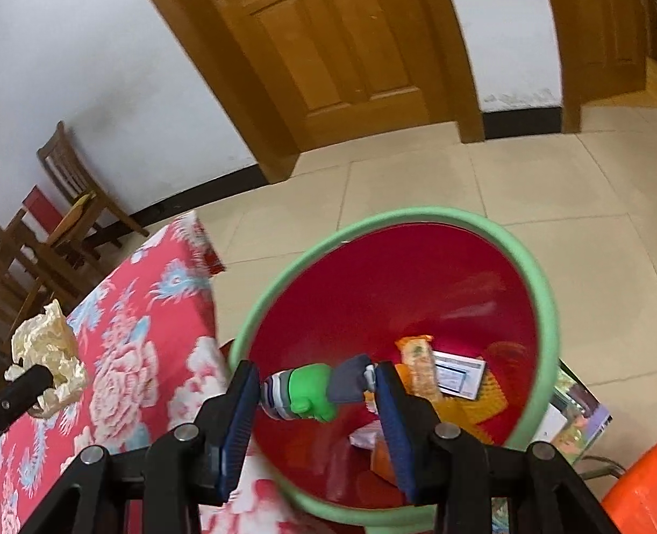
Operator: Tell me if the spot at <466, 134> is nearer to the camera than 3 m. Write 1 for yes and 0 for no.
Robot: 1
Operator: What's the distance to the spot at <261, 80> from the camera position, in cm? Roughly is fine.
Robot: ~132 cm
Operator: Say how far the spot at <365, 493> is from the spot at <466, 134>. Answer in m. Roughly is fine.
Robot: ~1.26 m
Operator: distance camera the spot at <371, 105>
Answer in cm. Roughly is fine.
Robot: ~134 cm
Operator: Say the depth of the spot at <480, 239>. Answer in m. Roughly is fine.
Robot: ~0.23 m
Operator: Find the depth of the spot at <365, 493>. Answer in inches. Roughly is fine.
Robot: ~12 in
